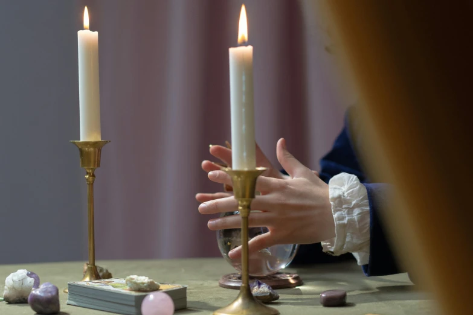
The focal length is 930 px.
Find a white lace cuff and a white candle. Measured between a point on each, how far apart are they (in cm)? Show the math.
White lace cuff: pixel (350, 218), depth ~ 115.6 cm
White candle: pixel (243, 100), depth ~ 94.3 cm
Difference across the image ~ 19.0 cm
Depth difference = 115.6 - 94.3 = 21.3 cm
Straight-line distance = sqrt(difference across the image**2 + depth difference**2) = sqrt(19.0**2 + 21.3**2) = 28.5 cm
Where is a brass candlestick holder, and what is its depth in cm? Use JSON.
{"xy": [90, 166], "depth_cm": 113.8}
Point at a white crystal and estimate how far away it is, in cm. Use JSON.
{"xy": [18, 286], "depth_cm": 105.9}
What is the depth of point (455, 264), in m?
0.76
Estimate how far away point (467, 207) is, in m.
0.73
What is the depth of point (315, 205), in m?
1.19
